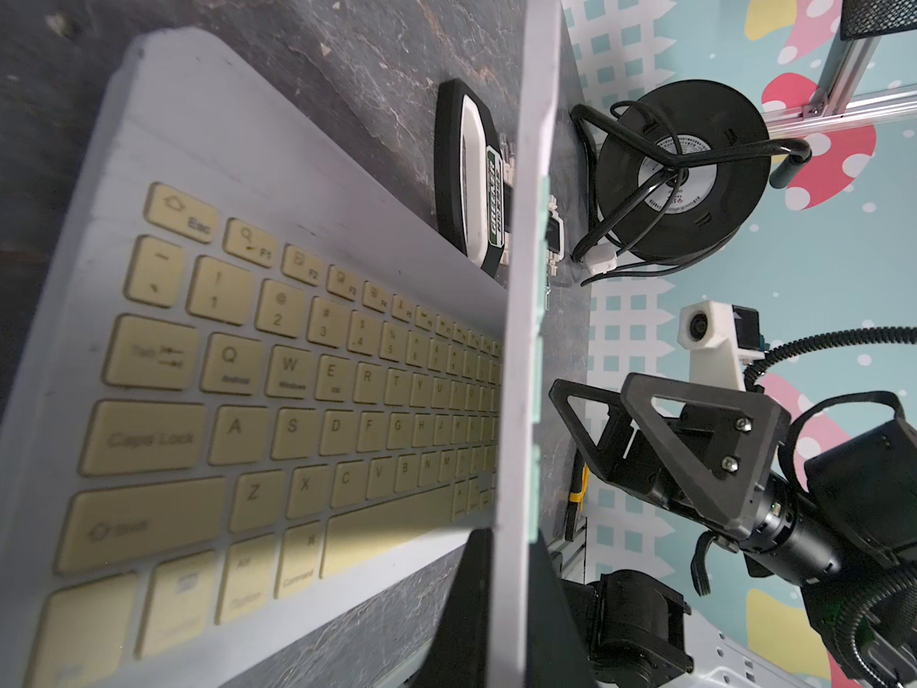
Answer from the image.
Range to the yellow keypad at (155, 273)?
3.4in

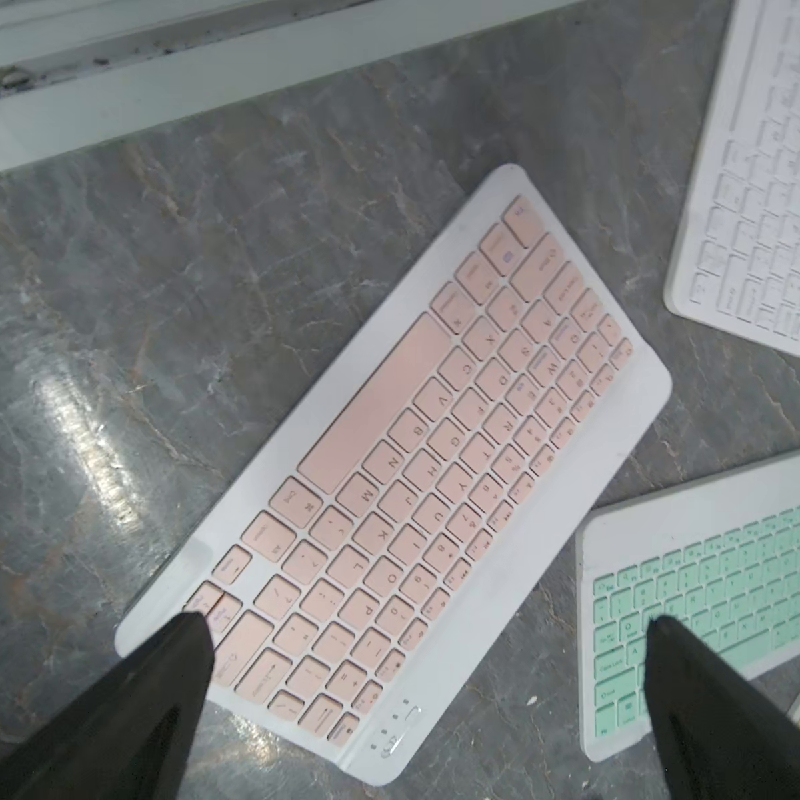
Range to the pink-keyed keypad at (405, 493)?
7.8in

